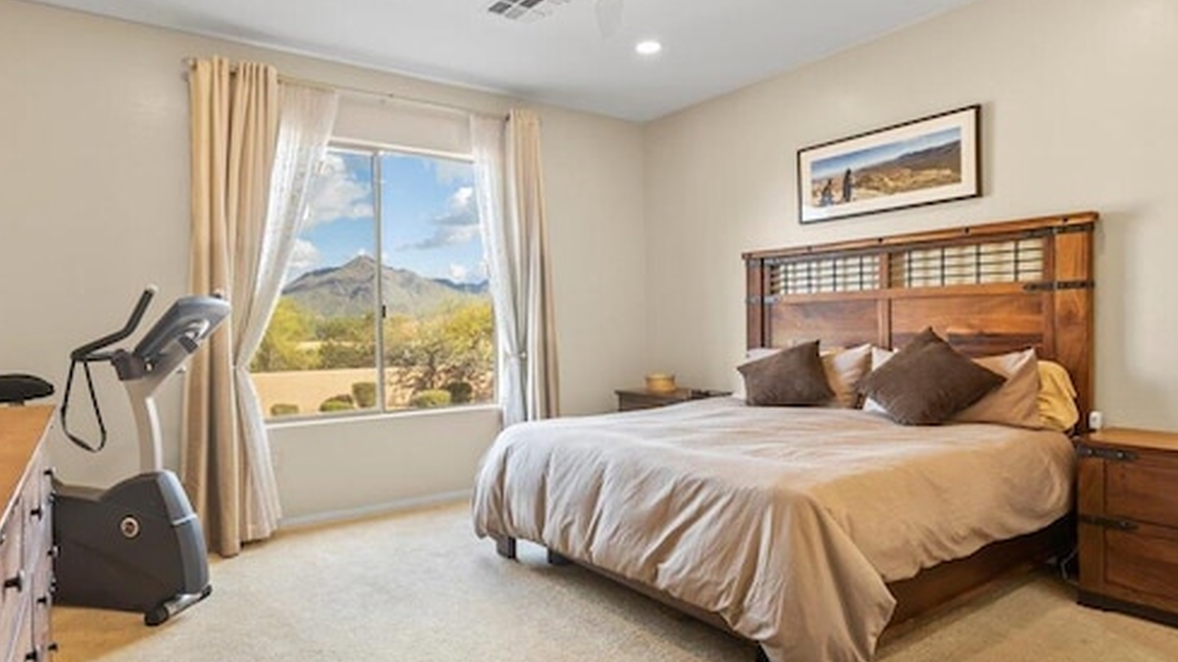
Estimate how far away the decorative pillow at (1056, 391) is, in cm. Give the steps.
Edge pixels: (1058, 363), (1058, 430)
Physical span ≈ 32.2 cm
Apparent span = 430 - 363 = 67 px
Focal length ≈ 690 px
Depth = focal length * physical span / apparent span = 690 * 32.2 / 67 = 331.6 cm
